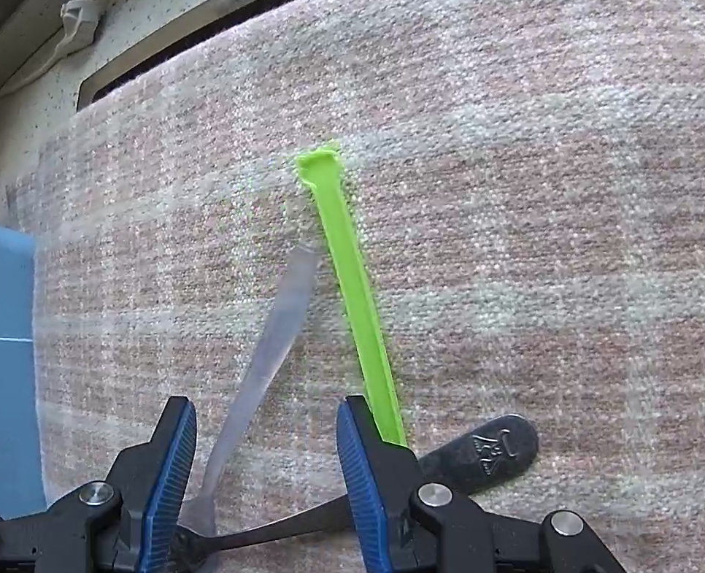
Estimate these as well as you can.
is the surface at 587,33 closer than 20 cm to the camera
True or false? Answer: true
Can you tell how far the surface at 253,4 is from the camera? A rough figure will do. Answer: Roughly 20 cm from the viewpoint.
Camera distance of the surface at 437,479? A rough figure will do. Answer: It's 11 cm away.
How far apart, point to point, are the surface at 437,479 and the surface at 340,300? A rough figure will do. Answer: Roughly 6 cm.
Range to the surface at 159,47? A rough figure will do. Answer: It's 23 cm away.
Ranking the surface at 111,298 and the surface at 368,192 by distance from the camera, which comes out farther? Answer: The farther one is the surface at 111,298.
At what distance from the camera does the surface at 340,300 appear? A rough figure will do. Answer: Depth: 13 cm.
